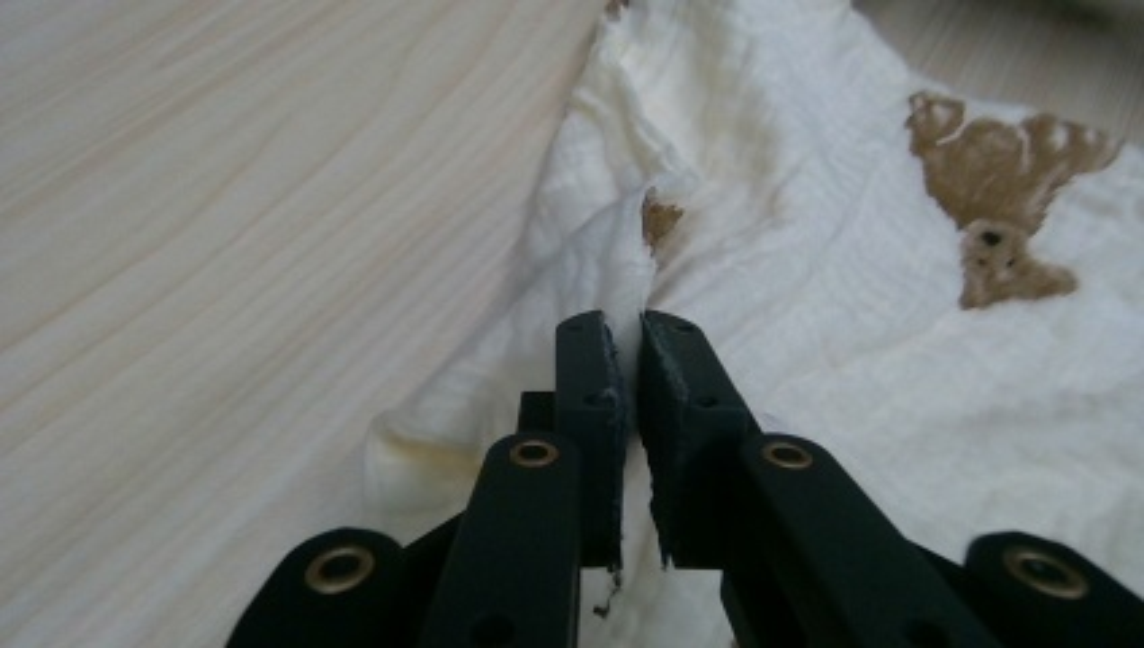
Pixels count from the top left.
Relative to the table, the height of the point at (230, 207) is 0.00 m.
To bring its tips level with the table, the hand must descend 0.04 m.
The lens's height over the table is 0.15 m.
